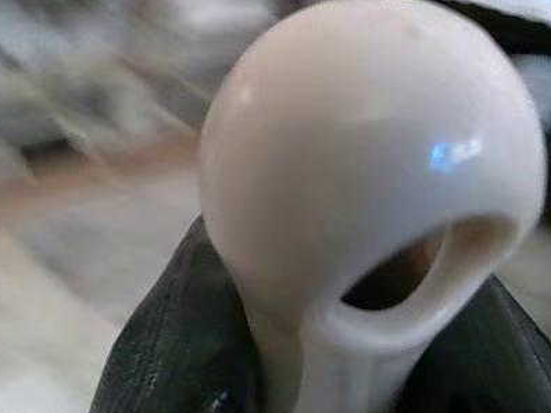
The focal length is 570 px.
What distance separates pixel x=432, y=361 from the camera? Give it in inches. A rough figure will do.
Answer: around 3 in
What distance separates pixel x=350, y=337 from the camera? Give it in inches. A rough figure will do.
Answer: around 2 in
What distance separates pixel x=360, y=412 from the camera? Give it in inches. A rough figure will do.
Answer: around 3 in
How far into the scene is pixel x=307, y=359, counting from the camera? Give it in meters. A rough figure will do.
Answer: around 0.06 m
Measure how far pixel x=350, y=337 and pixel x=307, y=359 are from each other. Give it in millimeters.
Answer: around 6 mm
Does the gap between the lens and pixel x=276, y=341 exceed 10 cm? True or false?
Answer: false
